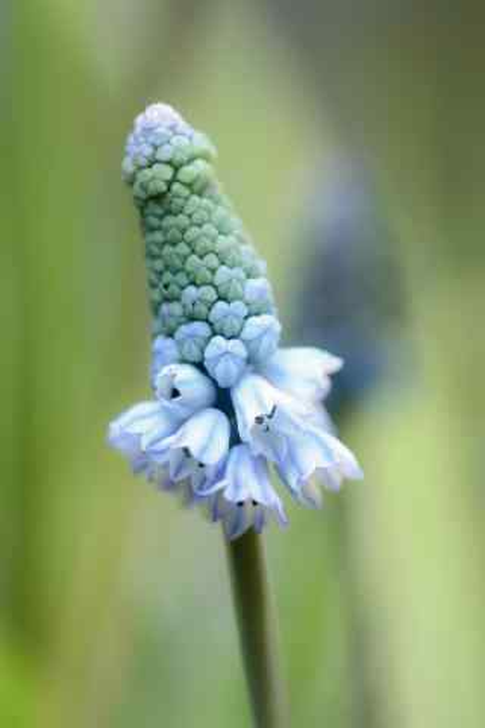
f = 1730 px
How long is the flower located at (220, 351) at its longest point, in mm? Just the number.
35
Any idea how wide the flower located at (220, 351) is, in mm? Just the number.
19
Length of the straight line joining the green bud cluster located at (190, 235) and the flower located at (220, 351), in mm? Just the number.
10
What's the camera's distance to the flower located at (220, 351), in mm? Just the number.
139
